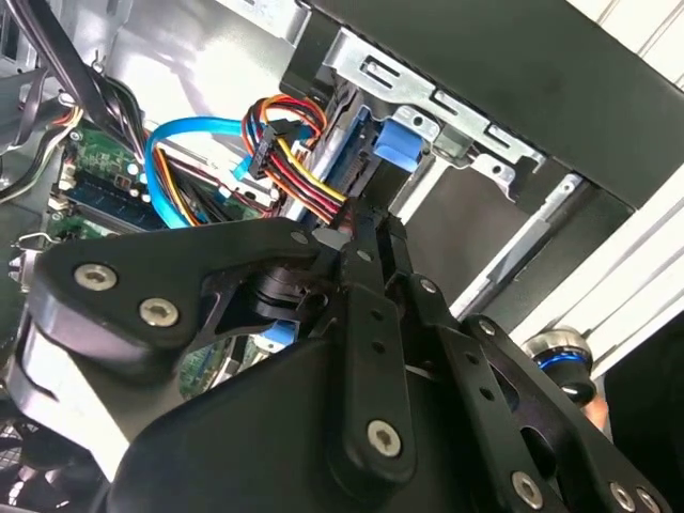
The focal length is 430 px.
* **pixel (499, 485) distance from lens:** 2.5 in
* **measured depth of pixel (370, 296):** 3.8 in
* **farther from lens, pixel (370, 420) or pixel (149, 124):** pixel (149, 124)
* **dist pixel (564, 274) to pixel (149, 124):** 11.3 in
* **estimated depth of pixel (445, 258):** 9.9 in
